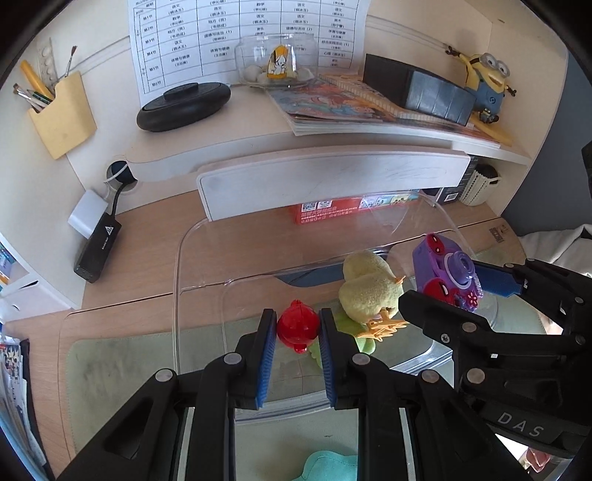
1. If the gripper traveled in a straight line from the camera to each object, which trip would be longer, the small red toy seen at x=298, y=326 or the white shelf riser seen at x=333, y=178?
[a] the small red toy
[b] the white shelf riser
b
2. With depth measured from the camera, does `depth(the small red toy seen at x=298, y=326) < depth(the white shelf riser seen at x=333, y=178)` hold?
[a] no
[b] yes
b
